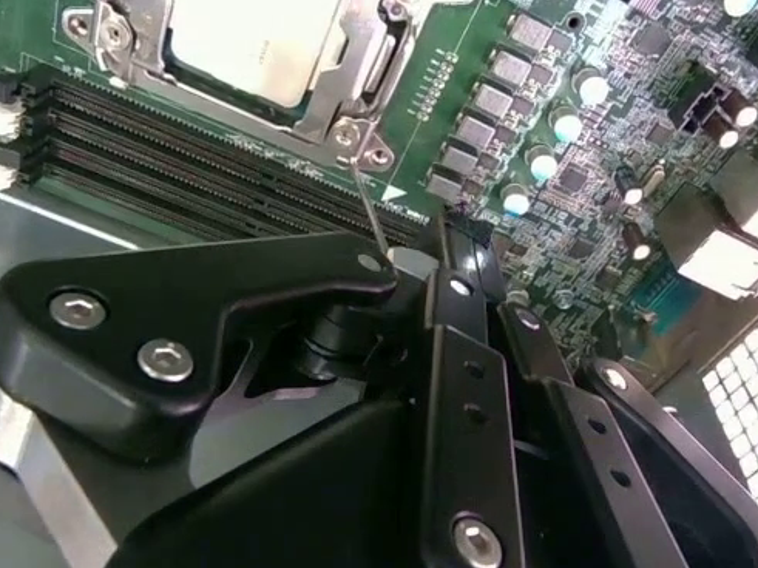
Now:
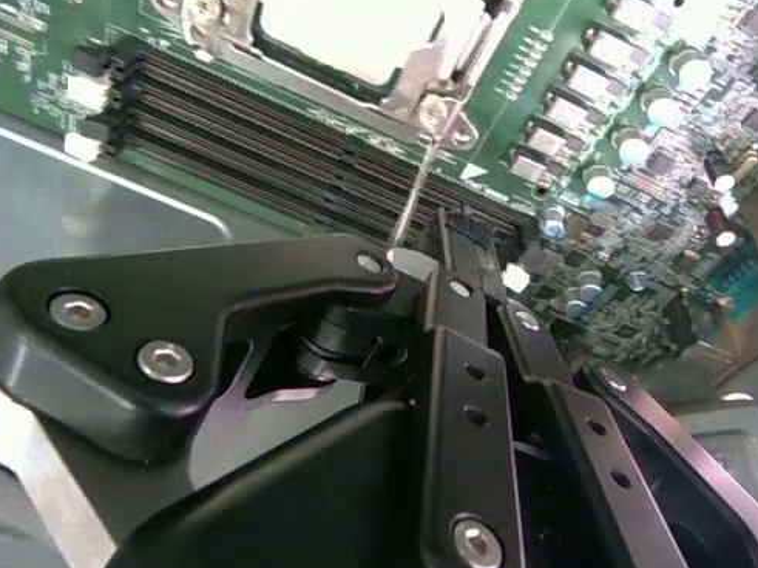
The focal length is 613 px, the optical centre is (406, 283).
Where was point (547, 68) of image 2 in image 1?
[455, 88]
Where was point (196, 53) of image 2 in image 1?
[111, 80]
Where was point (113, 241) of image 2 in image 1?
hidden
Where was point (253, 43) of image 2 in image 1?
[166, 69]
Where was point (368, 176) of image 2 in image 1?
[289, 200]
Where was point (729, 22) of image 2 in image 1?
[622, 41]
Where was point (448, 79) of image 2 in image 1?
[359, 101]
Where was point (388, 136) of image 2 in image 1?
[306, 159]
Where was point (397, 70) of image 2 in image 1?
[308, 92]
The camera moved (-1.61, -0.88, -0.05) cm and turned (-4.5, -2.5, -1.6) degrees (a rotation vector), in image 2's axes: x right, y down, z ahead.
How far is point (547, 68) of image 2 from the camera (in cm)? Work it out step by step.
Same point in image 1: (455, 88)
Lens distortion: small
With the camera's turn undone = (455, 88) rotated by (4.5, 2.5, 1.6) degrees = (490, 34)
Parallax in x = 490 - 547 = -57 px
Pixels from centre = 490 - 406 = 84 px
Depth = (focal length * move right - pixels from centre * move ahead) / parallax = (613 * (-1.61) - 84 * (-0.05)) / (-57) = (-986.93 - (-4.2)) / (-57) = -982.73 / (-57) = 17.2 cm
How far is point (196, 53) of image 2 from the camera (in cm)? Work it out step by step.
Same point in image 1: (111, 80)
Lens distortion: small
With the camera's turn undone = (111, 80) rotated by (4.5, 2.5, 1.6) degrees = (142, 22)
Parallax in x = 142 - 196 = -54 px
Pixels from centre = 142 - 406 = -264 px
Depth = (focal length * move right - pixels from centre * move ahead) / parallax = (613 * (-1.61) - (-264) * (-0.05)) / (-54) = (-986.93 - 13.2) / (-54) = -1000.13 / (-54) = 18.5 cm
